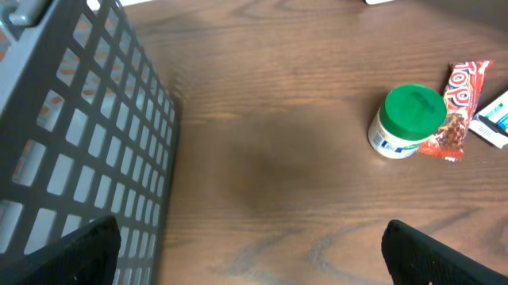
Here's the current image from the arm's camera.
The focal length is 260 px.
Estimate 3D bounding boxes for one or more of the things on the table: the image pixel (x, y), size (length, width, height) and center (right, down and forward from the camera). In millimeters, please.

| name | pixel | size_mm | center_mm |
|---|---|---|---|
| white jar with green lid | [409, 114] | [69, 62, 83] | [185, -20, 324] |

